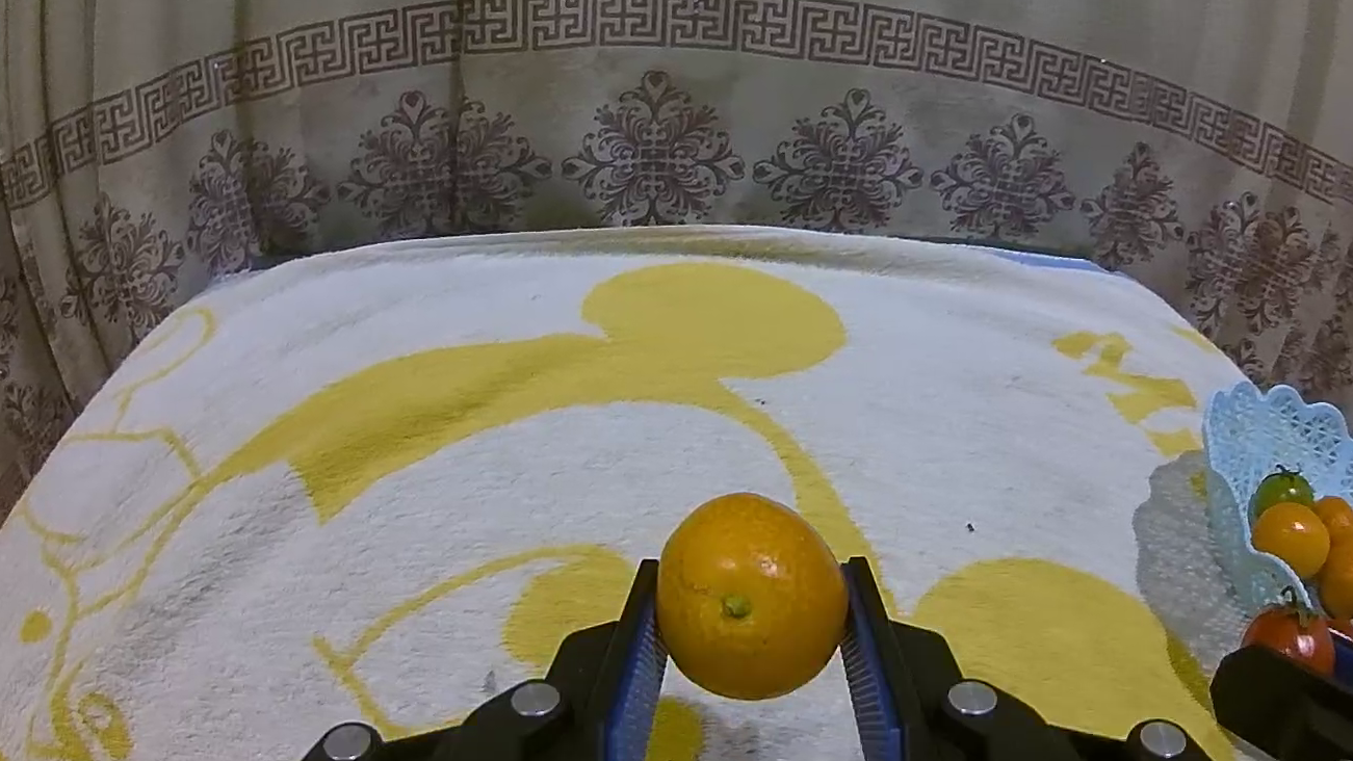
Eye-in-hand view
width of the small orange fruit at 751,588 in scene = 1.2 inches.
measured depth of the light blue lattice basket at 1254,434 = 10.5 inches.
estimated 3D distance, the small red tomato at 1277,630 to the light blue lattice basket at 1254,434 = 9.4 inches.
